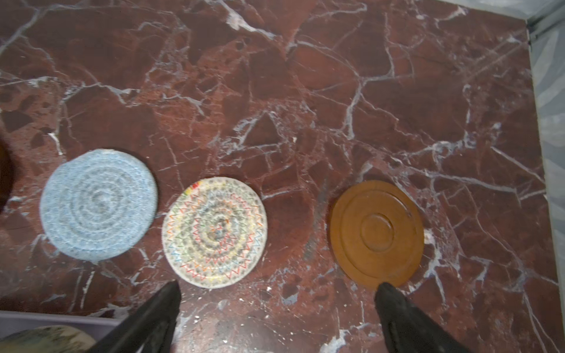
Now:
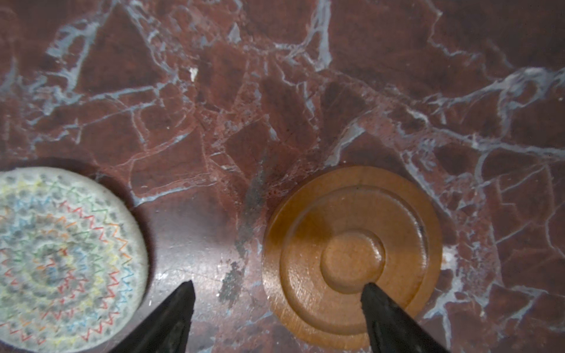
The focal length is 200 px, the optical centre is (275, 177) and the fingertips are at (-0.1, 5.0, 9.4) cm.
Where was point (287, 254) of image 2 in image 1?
[342, 226]
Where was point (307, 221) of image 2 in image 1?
[351, 207]
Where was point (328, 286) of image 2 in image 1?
[366, 247]
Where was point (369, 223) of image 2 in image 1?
[383, 210]
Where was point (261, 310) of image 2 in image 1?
[327, 267]
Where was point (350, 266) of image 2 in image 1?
[375, 235]
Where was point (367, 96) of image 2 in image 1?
[371, 151]
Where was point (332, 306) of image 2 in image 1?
[369, 260]
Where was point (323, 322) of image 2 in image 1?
[365, 270]
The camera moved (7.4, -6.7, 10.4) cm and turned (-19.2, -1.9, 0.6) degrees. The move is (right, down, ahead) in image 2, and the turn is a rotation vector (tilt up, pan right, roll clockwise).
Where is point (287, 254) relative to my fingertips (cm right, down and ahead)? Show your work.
Same point in image 1: (342, 226)
Lens distortion: small
With the camera's turn undone = (342, 226) rotated by (19.2, 1.9, -0.6) degrees = (348, 157)
Disparity in y = 157 − 254 = -97 px
Pixels from centre = 157 − 177 = -20 px
Depth = (focal length × move down − pixels from centre × move ahead) / disparity = (200 × (-6.7) − (-20) × 10.4) / (-97) = (-1340 − (-208)) / (-97) = -1132 / (-97) = 11.7 cm
Right of the camera ≈ 0.7 cm
Down from the camera ≈ 4.2 cm
From the fingertips = (right, down, depth) − fingertips = (0.7, 4.2, 11.7) − (-0.1, 5.0, 9.4) = (0.8, -0.8, 2.3) cm
Between the fingers? no
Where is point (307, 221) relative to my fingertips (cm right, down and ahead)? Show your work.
Same point in image 1: (351, 207)
Lens distortion: small
With the camera's turn undone = (351, 207) rotated by (19.2, 1.9, -0.6) degrees = (359, 138)
Disparity in y = 138 − 221 = -83 px
Pixels from centre = 138 − 177 = -39 px
Depth = (focal length × move down − pixels from centre × move ahead) / disparity = (200 × (-6.7) − (-39) × 10.4) / (-83) = (-1340 − (-405.6)) / (-83) = -934.4 / (-83) = 11.3 cm
Right of the camera ≈ 1.8 cm
Down from the camera ≈ 2.3 cm
From the fingertips = (right, down, depth) − fingertips = (1.8, 2.3, 11.3) − (-0.1, 5.0, 9.4) = (1.9, -2.7, 1.9) cm
Between the fingers? no
